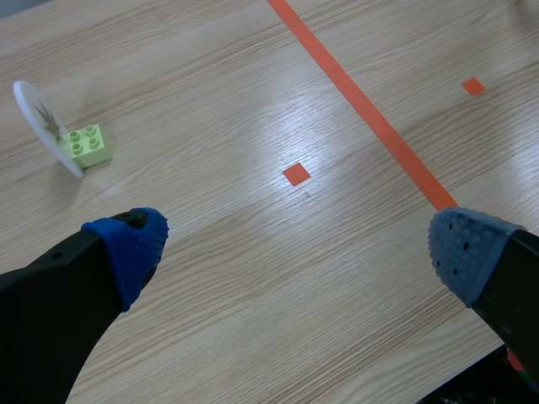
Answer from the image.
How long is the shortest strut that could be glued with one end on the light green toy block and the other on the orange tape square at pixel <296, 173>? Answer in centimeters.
~17.4 cm
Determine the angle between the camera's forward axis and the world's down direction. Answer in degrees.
~22°
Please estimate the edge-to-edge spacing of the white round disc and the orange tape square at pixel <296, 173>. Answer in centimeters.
~18.5 cm
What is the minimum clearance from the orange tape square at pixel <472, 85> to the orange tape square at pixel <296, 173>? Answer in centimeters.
~19.3 cm
